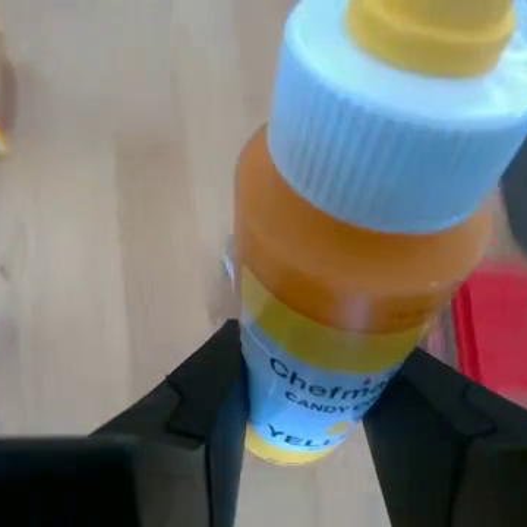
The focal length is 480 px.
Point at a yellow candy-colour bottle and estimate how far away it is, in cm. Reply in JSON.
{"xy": [412, 92], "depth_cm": 4.5}
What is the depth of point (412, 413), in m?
0.07
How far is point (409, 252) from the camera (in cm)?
5.6
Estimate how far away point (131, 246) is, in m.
0.28
